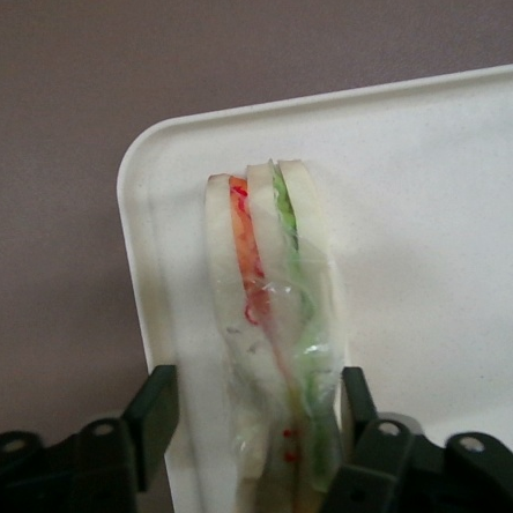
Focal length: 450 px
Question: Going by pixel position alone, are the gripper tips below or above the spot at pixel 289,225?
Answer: below

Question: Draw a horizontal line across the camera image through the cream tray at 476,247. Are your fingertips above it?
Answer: no

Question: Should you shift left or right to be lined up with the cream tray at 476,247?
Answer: right

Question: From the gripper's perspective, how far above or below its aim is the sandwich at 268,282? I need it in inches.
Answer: 1.5 up

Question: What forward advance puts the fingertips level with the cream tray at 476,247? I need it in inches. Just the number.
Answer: 2.2

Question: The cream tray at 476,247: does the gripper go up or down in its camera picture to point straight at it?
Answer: up

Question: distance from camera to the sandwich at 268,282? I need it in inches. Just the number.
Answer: 6.3

